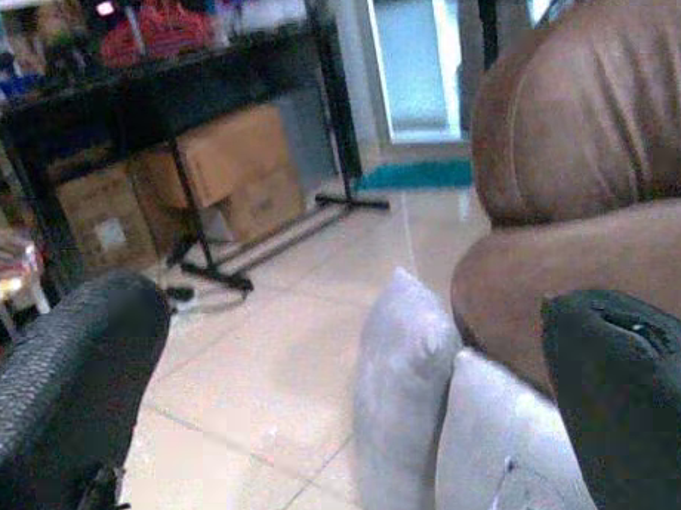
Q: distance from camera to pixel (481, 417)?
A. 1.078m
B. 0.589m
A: B.
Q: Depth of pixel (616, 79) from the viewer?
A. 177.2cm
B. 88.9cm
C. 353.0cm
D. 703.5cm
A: B.
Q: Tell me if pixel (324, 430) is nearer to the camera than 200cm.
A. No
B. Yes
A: B.
